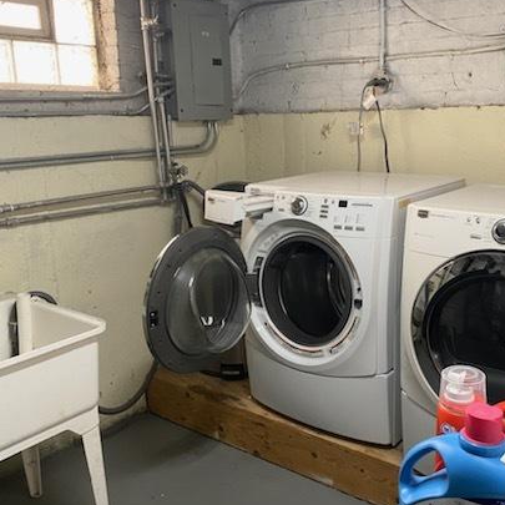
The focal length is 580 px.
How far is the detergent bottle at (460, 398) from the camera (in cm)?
94.1
